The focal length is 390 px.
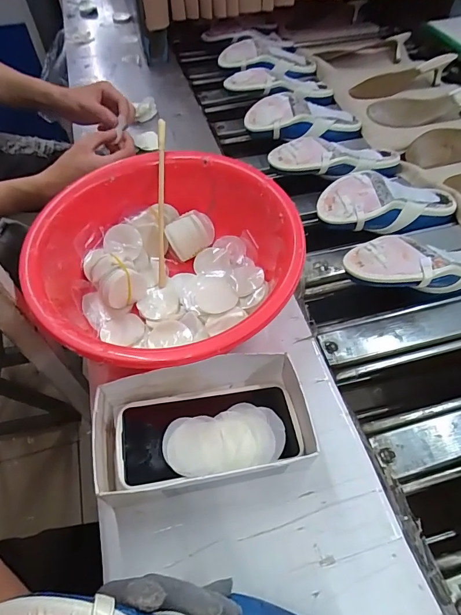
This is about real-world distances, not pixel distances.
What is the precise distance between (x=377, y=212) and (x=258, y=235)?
19.2cm

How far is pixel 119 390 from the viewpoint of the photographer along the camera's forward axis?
0.38 m

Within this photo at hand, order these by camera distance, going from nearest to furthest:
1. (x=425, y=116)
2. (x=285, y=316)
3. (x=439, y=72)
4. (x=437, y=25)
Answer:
(x=285, y=316) → (x=425, y=116) → (x=439, y=72) → (x=437, y=25)

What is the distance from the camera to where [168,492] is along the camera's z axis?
0.36m

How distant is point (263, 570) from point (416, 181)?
610 millimetres

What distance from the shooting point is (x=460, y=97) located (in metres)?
0.78

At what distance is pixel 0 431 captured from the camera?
1.20m

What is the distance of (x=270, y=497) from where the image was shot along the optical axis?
0.35m

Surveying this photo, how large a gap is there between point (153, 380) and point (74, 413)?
96.4 centimetres

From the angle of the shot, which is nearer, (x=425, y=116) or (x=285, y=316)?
(x=285, y=316)

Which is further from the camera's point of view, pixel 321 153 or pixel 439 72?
pixel 439 72

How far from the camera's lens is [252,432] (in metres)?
0.36

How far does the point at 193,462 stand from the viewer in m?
0.34

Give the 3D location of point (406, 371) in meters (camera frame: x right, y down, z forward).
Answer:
(0.334, 0.121, 0.739)

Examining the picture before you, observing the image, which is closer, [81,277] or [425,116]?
[81,277]

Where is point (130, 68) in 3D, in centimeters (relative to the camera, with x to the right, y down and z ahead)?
(-23.8, -56.9, 92.8)

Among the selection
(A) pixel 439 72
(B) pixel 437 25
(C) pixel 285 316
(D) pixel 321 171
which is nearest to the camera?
(C) pixel 285 316

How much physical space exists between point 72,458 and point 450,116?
4.305ft

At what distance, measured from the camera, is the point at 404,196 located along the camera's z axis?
23.10 inches

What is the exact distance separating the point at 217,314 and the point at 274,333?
71mm

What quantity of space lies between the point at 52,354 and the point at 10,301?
0.10 metres

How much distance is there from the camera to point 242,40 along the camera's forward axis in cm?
89.8

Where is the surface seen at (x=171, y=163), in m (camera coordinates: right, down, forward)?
(-0.074, -0.180, 0.485)
